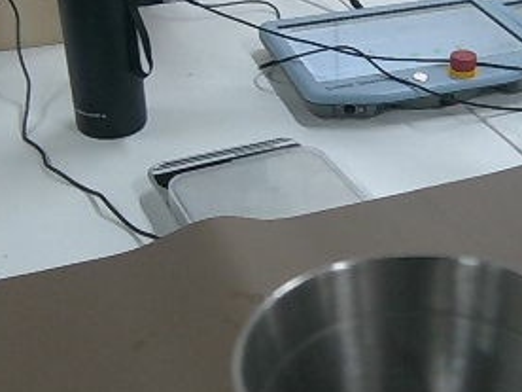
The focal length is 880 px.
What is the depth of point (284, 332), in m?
0.208
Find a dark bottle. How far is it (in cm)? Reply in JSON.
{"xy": [99, 19], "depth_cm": 80.8}
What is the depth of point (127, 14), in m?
0.819
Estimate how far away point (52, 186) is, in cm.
78.8
